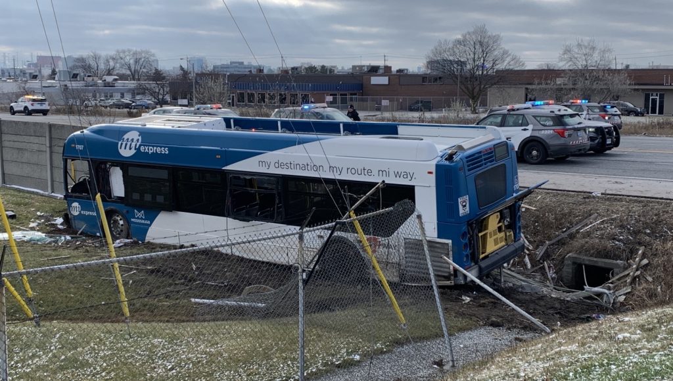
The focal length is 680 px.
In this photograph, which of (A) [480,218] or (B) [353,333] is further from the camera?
(A) [480,218]

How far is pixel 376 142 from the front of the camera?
33.6 ft

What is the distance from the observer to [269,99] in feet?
181

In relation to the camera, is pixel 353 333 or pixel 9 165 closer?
pixel 353 333

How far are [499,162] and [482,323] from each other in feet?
9.56

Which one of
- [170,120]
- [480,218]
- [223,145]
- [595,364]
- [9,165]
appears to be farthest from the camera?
[9,165]

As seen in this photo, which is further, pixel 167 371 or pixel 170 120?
pixel 170 120

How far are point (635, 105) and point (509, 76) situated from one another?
40.6 ft

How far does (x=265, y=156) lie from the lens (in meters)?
11.3

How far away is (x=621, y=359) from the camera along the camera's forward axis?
584cm

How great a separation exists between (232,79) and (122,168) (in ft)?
158

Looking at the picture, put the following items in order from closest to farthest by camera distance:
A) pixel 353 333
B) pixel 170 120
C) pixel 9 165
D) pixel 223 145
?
pixel 353 333 < pixel 223 145 < pixel 170 120 < pixel 9 165

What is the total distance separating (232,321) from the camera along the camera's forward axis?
7781mm

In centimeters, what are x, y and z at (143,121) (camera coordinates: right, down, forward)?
(-406, -145, 1435)

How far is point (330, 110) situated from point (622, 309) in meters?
15.7

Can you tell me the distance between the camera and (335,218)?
10.8 meters

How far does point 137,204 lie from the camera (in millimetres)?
13242

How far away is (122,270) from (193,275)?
127 centimetres

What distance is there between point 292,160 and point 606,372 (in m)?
6.53

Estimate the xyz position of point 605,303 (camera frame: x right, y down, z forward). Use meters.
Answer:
(4.12, 1.73, 10.44)

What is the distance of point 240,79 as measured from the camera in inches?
2363

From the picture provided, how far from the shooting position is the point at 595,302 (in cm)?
1055

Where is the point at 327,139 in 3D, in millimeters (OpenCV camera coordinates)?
(-140, -800, 10773)
